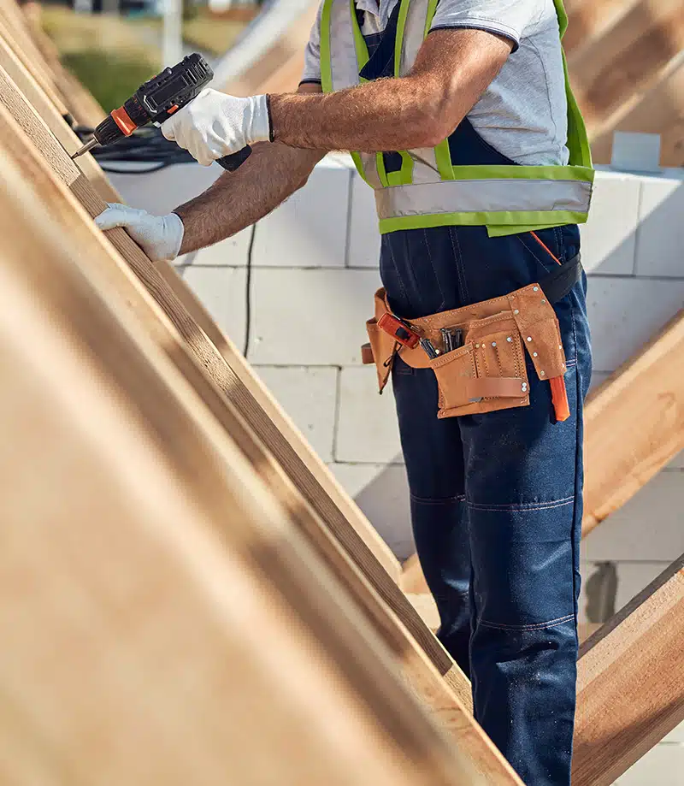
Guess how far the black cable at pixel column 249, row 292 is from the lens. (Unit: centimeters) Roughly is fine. 304 cm
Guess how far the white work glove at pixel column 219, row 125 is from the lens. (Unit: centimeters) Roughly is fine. 204 cm
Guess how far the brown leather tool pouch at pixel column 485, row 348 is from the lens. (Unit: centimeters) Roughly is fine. 206 cm
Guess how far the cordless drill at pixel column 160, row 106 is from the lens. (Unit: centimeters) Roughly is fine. 201 cm
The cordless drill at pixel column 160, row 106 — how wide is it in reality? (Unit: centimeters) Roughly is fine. 26 cm
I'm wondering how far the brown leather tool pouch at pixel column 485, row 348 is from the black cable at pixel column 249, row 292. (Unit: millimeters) 1094 mm
